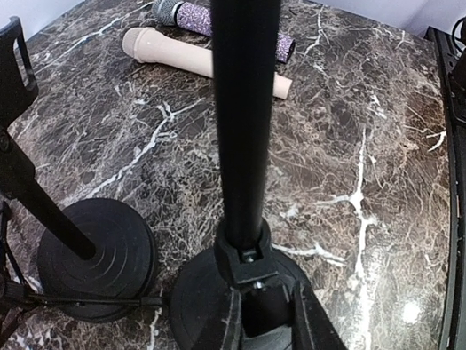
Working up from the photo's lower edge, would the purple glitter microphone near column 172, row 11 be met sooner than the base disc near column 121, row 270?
no
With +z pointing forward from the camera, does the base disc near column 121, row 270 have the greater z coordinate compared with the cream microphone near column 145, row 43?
no
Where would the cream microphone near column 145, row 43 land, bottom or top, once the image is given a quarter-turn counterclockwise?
bottom
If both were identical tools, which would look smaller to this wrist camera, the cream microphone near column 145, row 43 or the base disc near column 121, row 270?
the cream microphone
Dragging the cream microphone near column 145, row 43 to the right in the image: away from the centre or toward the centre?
toward the centre
